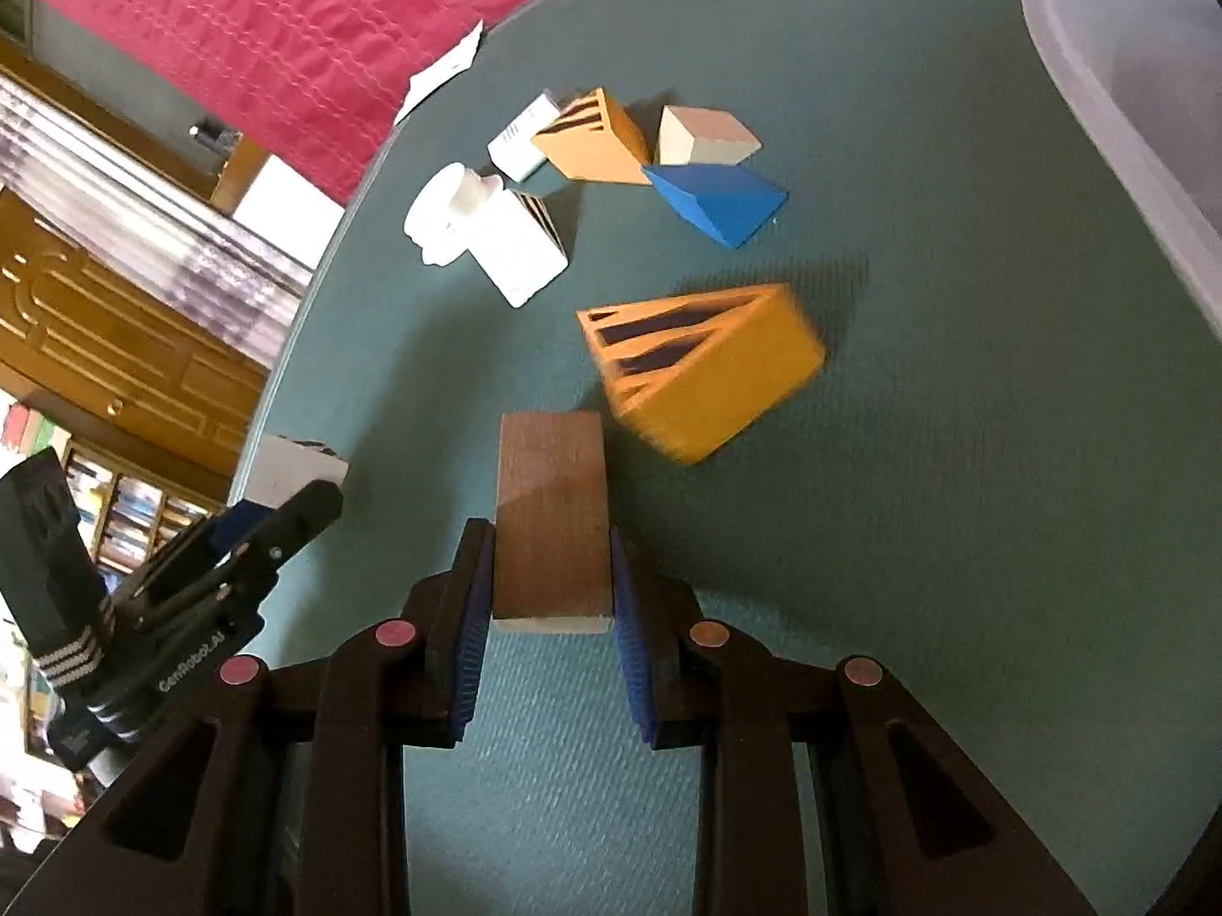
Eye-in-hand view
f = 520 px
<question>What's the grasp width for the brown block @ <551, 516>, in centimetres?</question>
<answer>About 2.7 cm.</answer>
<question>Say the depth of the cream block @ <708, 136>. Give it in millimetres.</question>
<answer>About 146 mm.</answer>
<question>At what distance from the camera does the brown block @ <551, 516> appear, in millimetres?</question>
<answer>About 119 mm.</answer>
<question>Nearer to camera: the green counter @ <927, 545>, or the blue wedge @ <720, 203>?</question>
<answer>The green counter.</answer>
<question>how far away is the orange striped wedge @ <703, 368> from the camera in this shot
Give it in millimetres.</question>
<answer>About 100 mm.</answer>
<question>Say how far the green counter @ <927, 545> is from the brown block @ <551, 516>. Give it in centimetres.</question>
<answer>About 8.3 cm.</answer>
